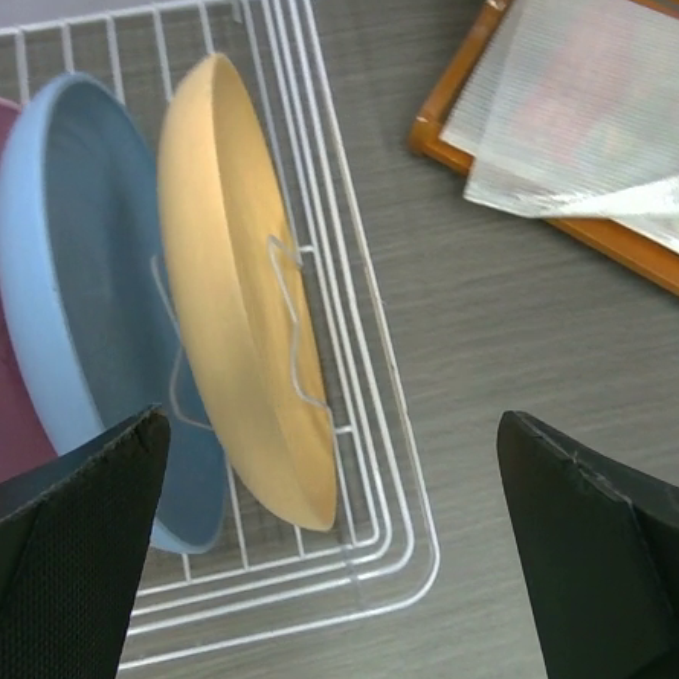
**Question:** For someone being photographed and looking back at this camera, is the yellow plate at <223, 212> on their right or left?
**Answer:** Right.

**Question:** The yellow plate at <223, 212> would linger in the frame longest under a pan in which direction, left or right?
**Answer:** Left.

